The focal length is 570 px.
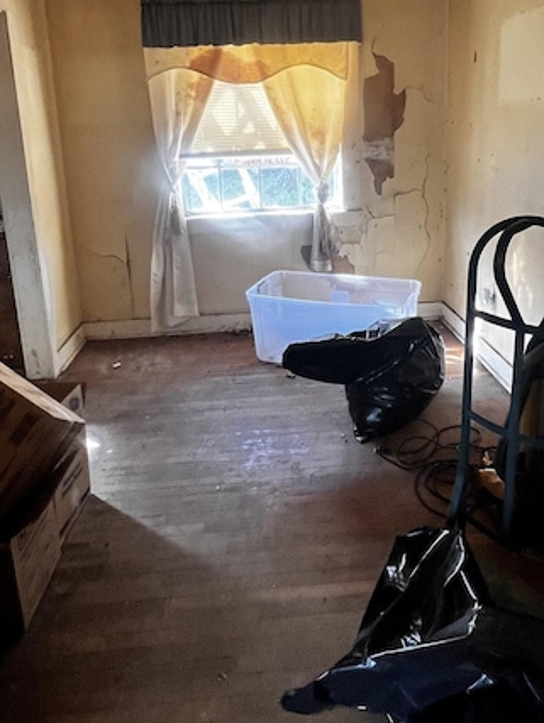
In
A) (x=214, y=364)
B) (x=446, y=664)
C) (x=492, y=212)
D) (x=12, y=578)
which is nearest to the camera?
(x=446, y=664)

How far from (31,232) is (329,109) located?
195cm

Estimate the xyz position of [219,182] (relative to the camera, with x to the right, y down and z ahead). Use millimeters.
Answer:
(-352, -1250, 3708)

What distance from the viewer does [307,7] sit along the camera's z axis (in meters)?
3.13

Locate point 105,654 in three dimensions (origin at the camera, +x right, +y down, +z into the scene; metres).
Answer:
(-0.45, 0.77, 1.81)

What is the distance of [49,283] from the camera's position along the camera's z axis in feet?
11.1

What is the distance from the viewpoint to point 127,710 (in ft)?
5.44

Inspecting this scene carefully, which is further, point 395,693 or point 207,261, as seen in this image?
point 207,261

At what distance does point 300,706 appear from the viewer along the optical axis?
1.28 m

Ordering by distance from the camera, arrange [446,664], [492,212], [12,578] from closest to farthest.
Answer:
[446,664]
[12,578]
[492,212]

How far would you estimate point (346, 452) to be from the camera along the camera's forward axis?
263 cm

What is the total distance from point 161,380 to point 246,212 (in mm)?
1253

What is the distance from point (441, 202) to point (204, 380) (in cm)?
199

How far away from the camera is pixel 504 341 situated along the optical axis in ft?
10.3

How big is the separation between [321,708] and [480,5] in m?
3.24

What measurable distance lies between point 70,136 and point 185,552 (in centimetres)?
272

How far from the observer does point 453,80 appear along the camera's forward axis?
3.31 m

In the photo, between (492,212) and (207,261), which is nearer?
(492,212)

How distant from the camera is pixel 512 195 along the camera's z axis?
277 cm

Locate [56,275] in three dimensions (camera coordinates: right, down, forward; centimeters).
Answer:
(-130, -57, 350)

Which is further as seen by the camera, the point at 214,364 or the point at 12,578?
the point at 214,364

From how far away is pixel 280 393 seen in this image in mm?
3196

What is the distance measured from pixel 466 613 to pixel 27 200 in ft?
9.35
